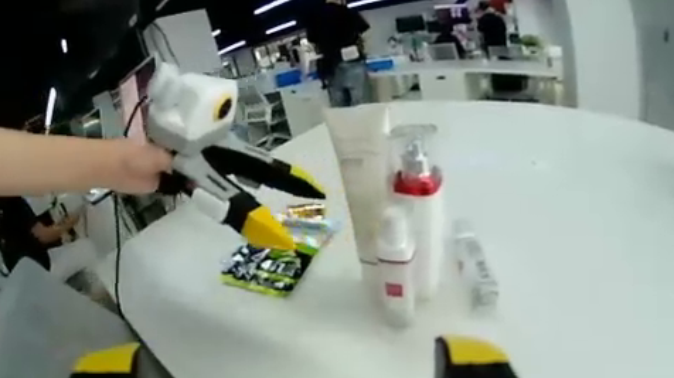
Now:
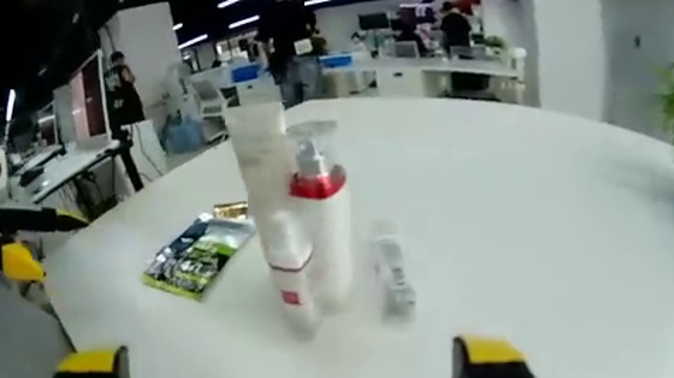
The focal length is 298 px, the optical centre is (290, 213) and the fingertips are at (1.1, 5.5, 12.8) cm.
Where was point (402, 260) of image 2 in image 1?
[483, 255]
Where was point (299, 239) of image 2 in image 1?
[407, 234]
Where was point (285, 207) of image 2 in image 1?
[393, 204]
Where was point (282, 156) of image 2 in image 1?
[385, 156]
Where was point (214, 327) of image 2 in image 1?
[303, 322]
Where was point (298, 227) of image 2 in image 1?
[405, 222]
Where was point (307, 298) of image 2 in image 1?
[410, 289]
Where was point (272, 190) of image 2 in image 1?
[376, 188]
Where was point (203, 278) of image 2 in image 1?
[287, 276]
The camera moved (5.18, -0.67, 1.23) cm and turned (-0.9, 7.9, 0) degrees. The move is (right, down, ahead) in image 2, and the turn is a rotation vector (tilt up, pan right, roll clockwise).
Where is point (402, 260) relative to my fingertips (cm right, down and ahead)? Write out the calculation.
Match in image 1: (483, 255)
Lens distortion: too large to triangulate
Depth ≈ 26.5 cm
Right of the camera ≈ 10.6 cm
Down from the camera ≈ 4.5 cm
Offset = (right, down, depth) − fingertips = (10.6, 4.5, 26.5) − (1.1, 5.5, 12.8) = (9.5, -1.0, 13.7) cm
Between the fingers? no
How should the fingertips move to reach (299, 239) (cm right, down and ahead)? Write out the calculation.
Match in image 1: (407, 234)
Lens distortion: too large to triangulate
Depth ≈ 20.7 cm
Right of the camera = (x − centre x) × depth ÷ focal length = (299 − 290) × 20.7 ÷ 298 = 0.6 cm
Down from the camera = (y − centre y) × depth ÷ focal length = (239 − 213) × 20.7 ÷ 298 = 1.8 cm
Offset = (right, down, depth) − fingertips = (0.6, 1.8, 20.7) − (1.1, 5.5, 12.8) = (-0.5, -3.7, 7.9) cm
Between the fingers? no
